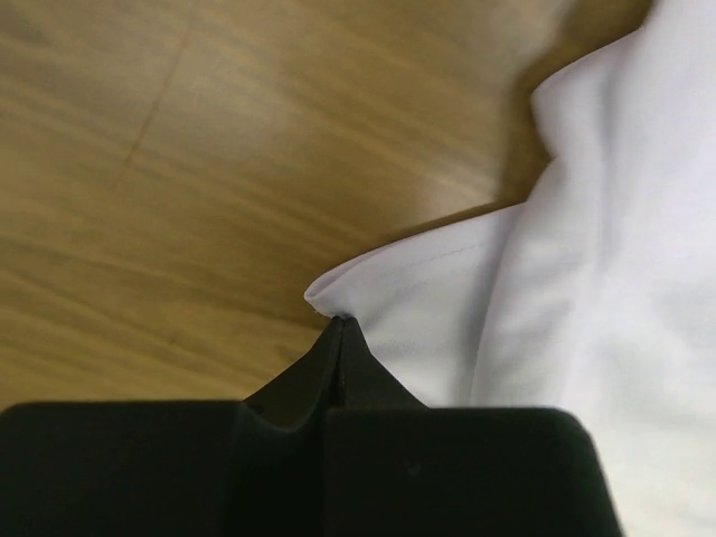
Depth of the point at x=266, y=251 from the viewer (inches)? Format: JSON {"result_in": 5}
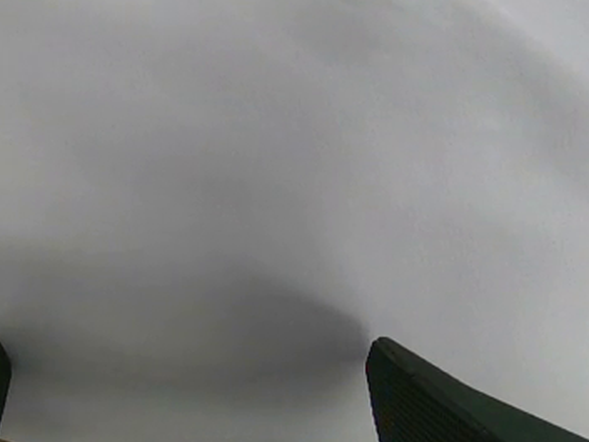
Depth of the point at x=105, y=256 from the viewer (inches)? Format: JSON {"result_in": 6}
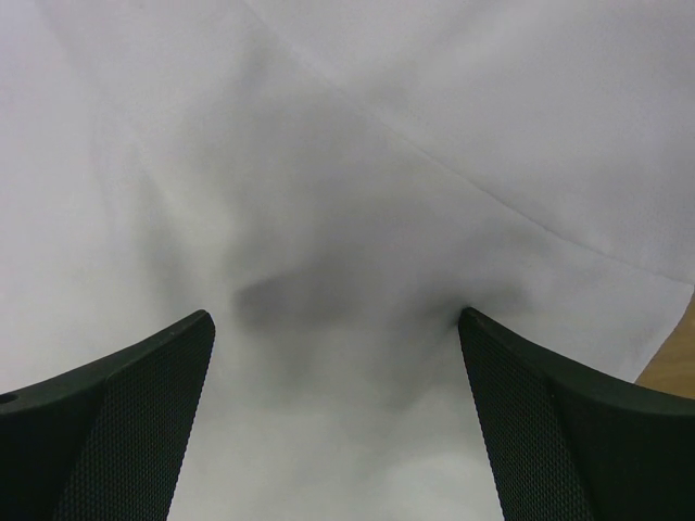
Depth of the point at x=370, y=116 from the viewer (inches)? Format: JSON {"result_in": 5}
